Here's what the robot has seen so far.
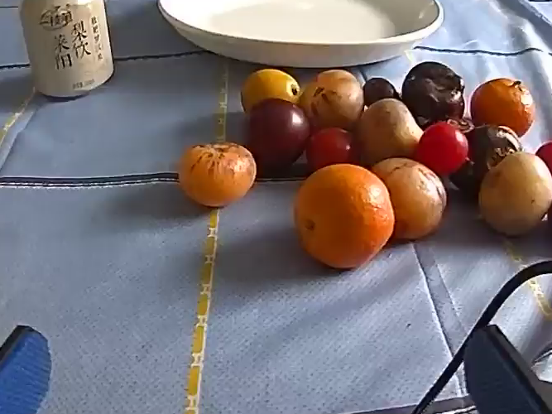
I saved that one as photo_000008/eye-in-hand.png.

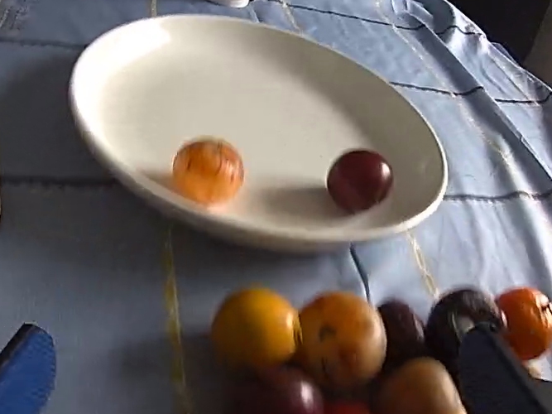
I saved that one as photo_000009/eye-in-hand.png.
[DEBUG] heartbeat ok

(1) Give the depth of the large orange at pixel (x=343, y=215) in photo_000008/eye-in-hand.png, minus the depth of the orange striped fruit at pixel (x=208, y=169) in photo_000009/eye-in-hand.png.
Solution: -4 cm
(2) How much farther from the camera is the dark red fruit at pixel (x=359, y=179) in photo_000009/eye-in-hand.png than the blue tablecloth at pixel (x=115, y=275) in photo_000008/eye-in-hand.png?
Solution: 6 cm
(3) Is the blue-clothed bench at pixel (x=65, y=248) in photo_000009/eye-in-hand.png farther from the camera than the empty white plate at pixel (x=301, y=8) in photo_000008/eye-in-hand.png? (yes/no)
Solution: no
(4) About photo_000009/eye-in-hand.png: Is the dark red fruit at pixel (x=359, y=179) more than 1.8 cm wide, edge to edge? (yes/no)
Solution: yes
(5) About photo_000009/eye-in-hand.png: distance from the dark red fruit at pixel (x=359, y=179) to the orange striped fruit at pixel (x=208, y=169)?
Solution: about 9 cm
